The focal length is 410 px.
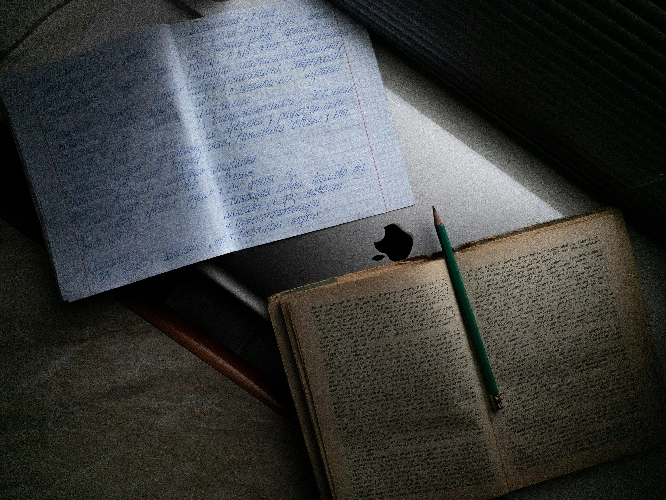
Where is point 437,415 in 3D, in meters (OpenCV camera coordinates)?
(0.11, 0.17, 0.43)

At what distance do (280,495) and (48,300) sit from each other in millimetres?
345

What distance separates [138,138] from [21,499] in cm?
42

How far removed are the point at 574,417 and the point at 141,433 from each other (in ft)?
1.57

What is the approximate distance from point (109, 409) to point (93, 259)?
172mm

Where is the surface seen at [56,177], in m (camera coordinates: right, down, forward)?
(-0.31, -0.08, 0.47)

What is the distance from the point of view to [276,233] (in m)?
0.46

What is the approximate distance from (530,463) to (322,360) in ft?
0.80

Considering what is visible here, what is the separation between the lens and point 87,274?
47 centimetres

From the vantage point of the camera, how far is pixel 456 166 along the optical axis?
452 millimetres

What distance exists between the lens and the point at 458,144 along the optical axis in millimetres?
454

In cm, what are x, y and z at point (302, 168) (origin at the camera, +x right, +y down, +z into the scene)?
(-3, -9, 47)

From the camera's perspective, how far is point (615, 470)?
17.7 inches

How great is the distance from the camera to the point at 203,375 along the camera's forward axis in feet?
1.57

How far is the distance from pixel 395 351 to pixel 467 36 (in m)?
0.32

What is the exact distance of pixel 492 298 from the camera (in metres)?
0.44

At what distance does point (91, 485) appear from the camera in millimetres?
462

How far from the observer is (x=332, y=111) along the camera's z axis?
0.47m
